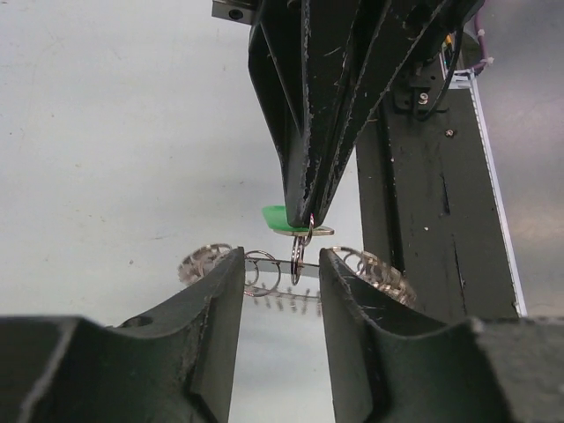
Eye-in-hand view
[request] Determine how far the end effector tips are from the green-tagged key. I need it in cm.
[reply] 1.9
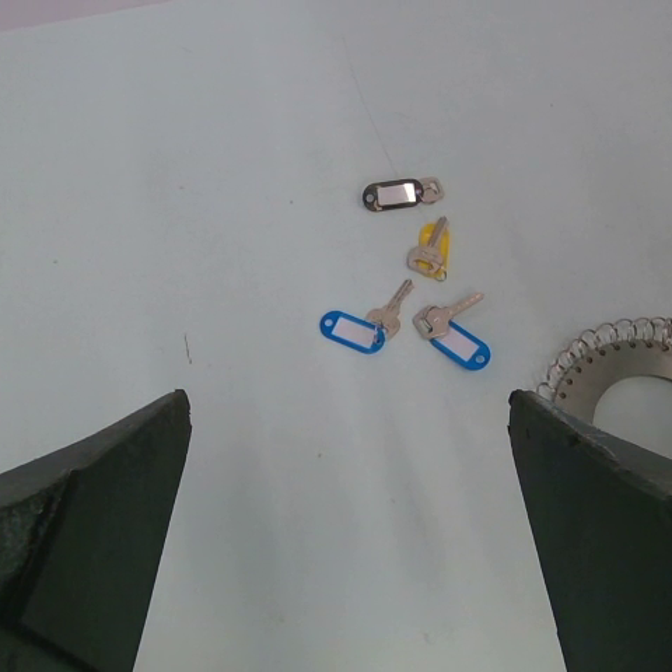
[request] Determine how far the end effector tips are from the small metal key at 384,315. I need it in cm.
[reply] 25.2
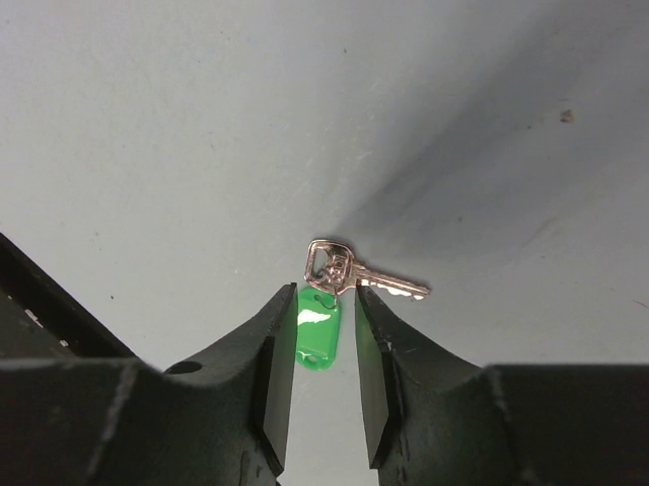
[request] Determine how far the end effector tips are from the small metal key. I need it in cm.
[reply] 2.3
